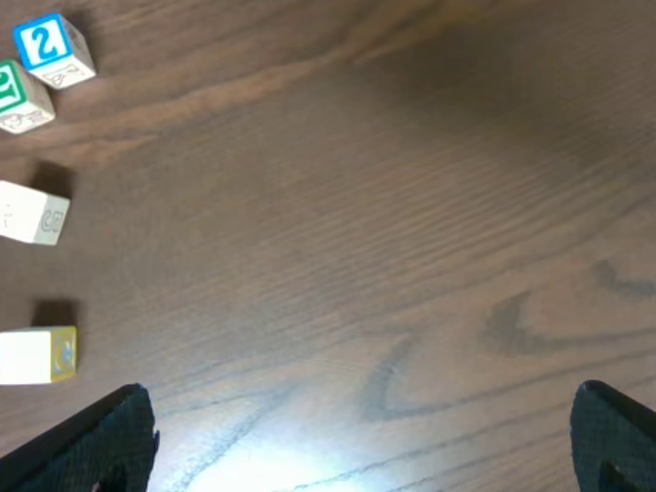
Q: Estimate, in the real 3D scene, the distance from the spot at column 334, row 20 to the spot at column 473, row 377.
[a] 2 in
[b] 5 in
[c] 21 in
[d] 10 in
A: d
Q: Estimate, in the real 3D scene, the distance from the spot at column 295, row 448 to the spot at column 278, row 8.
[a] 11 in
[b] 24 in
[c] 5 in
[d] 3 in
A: a
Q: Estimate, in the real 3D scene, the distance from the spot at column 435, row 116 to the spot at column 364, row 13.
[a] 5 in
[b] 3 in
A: b
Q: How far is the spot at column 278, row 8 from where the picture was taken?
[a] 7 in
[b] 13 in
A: b
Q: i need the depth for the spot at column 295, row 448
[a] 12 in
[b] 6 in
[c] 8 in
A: a
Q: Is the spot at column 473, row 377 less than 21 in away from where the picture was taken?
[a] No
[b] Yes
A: b
